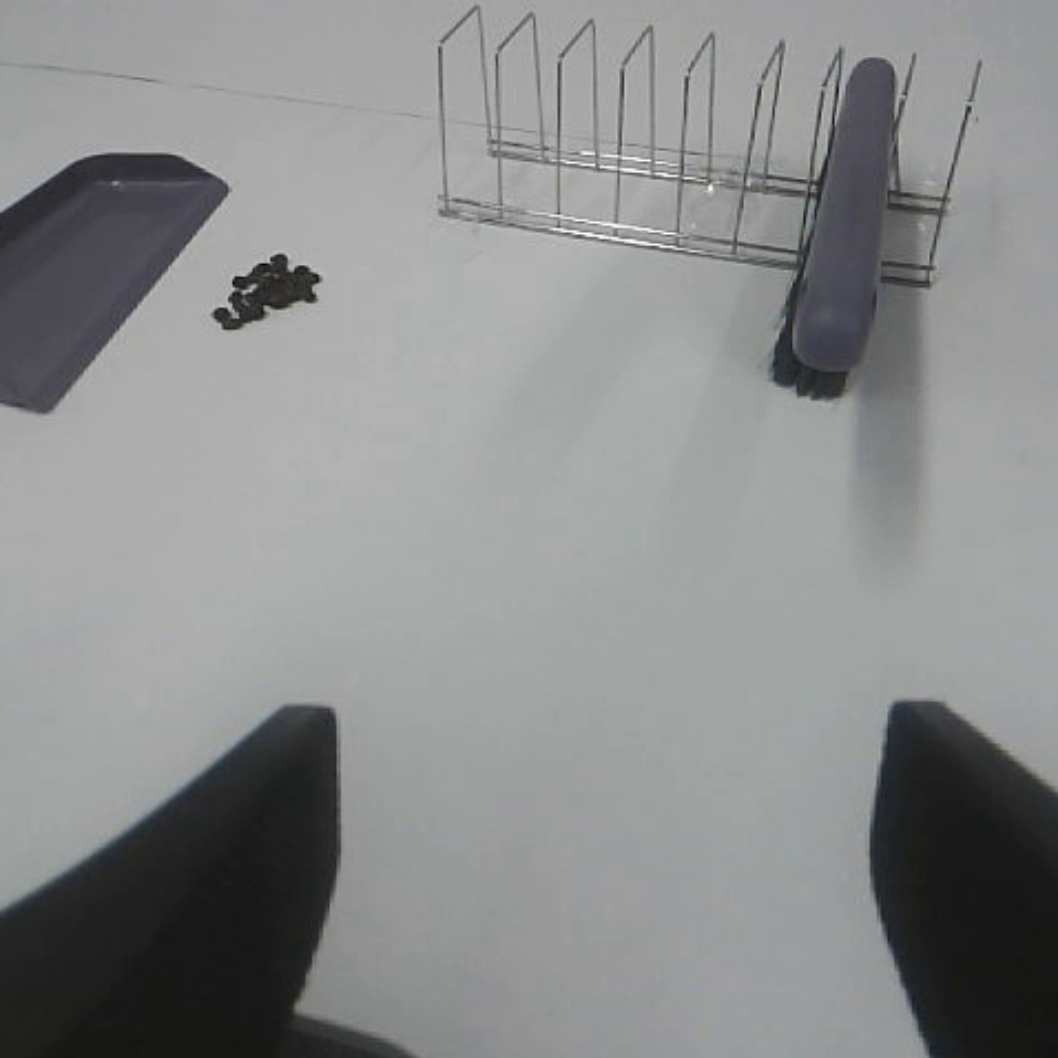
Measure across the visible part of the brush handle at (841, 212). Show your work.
True span ≈ 2.8 cm
Edges: (818, 209), (881, 219)
Span in the image = √((881 - 818)² + (219 - 209)²) = 64 px
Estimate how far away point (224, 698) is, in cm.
42.9
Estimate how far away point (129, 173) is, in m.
0.68
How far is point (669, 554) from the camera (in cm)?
48.4
